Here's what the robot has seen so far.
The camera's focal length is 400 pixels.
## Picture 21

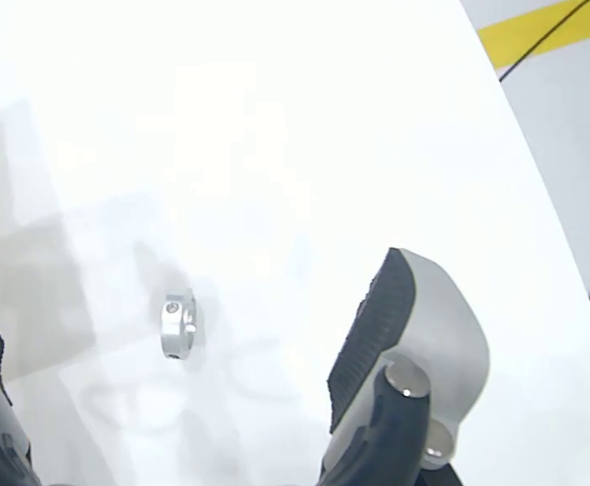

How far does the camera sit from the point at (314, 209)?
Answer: About 12.0 in.
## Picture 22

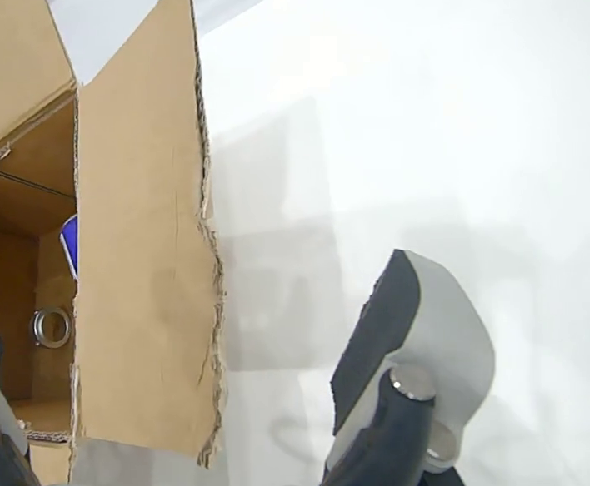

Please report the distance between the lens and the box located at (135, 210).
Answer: It's roughly 8.2 in from the lens.
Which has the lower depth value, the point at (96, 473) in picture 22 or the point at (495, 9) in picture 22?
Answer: The point at (495, 9) in picture 22 is closest.
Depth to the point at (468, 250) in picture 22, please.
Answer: It's 11.8 in away.
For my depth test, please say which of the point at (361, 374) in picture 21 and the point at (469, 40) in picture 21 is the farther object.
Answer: The point at (469, 40) in picture 21 is further.
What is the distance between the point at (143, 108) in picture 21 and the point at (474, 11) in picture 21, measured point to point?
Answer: About 33.0 in, straight-line.
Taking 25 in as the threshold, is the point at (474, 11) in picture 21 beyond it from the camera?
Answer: Yes.
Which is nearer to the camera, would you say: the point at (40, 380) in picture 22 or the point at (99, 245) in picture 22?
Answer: That's the point at (99, 245) in picture 22.
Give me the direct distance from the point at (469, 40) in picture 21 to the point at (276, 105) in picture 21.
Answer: Somewhere around 5.8 in.
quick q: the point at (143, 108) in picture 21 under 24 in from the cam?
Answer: Yes.
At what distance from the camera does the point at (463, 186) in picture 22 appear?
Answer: It's roughly 12.1 in from the lens.
